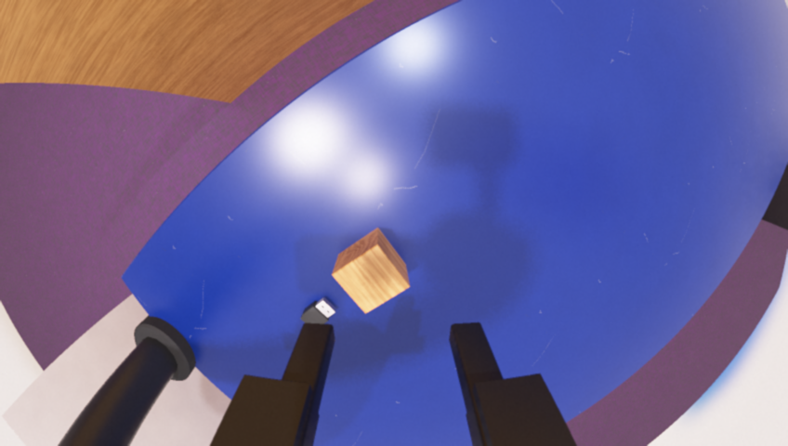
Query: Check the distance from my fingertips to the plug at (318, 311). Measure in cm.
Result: approx 14.6 cm
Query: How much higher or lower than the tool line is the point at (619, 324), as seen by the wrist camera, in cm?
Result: I'd say 13.5 cm down.
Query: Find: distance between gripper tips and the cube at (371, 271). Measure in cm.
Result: Estimated at 8.8 cm.
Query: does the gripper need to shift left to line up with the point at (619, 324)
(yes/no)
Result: No
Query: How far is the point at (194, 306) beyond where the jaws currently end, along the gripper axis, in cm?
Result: That'd be 11.8 cm.
